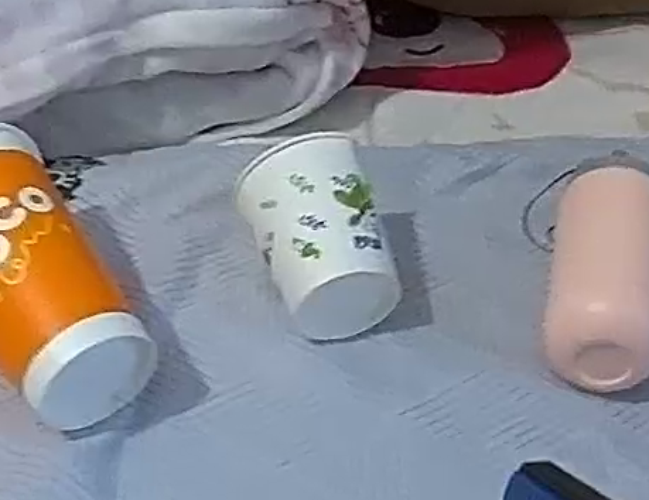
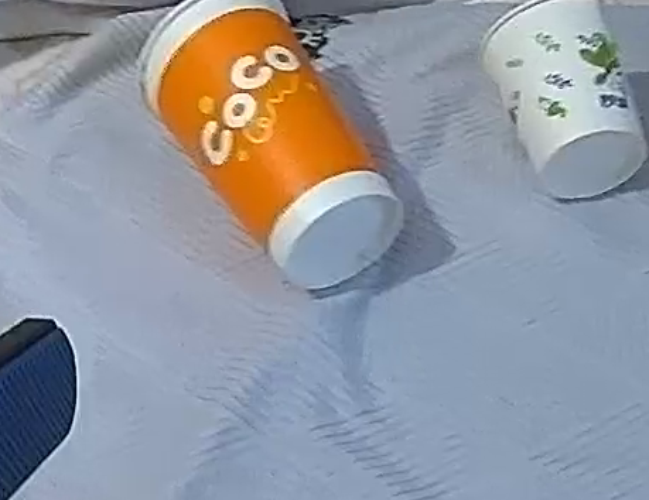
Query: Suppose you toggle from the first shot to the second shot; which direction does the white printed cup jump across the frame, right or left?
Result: Right
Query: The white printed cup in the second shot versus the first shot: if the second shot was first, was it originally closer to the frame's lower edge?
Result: No
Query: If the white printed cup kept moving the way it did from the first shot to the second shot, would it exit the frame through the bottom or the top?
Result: The top
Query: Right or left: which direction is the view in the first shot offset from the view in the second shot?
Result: Right
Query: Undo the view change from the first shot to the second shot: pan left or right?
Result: Right
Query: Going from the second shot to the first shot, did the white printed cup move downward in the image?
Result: Yes
